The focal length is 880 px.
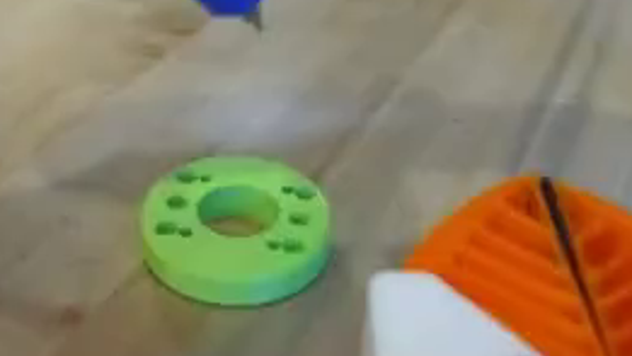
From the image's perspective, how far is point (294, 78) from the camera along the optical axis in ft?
1.783

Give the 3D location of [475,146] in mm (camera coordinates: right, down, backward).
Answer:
(92, -18, -504)

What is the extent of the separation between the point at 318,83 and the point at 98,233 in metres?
0.184

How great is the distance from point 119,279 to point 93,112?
13.5 centimetres

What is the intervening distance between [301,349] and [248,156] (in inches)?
5.46

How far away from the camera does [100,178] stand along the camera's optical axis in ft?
1.481

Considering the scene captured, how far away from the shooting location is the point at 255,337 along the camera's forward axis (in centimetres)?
37.6

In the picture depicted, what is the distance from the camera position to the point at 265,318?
1.258 ft

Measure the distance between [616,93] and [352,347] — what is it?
0.290 meters

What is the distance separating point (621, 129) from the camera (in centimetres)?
53.2

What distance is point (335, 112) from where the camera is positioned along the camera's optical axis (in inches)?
20.41

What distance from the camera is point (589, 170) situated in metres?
0.494

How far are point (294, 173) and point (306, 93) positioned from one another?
0.109 metres

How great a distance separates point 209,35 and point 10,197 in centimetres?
19.4

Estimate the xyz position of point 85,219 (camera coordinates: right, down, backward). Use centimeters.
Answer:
(-11.0, 2.0, -42.5)

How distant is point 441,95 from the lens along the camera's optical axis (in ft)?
1.785

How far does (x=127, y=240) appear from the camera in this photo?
0.415 metres

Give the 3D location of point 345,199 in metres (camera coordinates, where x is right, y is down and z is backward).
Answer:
(0.015, 0.011, -0.455)
